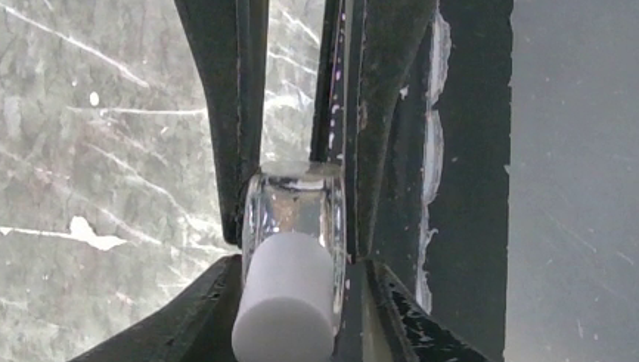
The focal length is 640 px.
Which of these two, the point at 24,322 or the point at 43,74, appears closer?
the point at 24,322

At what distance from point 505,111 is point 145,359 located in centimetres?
36.0

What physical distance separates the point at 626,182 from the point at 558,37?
0.106 m

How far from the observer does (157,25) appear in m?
0.403

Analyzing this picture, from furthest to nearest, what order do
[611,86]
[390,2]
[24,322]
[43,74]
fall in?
[611,86], [43,74], [24,322], [390,2]

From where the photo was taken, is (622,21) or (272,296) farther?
(622,21)

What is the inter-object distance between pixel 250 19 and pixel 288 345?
5.7 centimetres

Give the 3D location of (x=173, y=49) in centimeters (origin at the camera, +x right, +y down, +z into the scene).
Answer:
(-9.1, -8.2, 40.1)

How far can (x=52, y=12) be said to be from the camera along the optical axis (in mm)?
398

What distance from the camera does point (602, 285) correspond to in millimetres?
391

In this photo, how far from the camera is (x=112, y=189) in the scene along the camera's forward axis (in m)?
0.378

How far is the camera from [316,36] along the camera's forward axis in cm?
41.2

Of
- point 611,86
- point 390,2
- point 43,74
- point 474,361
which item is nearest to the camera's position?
point 474,361

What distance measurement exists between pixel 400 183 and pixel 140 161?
0.517 feet

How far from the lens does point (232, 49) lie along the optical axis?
118mm

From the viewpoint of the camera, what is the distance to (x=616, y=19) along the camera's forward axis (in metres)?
0.433

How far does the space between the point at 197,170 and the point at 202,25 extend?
0.909 ft

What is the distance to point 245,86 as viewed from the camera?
4.84 inches

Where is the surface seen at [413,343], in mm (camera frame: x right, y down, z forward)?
(14, 24, 94)

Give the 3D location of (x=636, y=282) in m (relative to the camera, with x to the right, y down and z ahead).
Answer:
(0.199, 0.064, 0.393)

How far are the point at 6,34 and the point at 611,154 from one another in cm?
38.8

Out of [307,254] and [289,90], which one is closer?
[307,254]

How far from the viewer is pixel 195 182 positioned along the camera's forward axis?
1.259ft
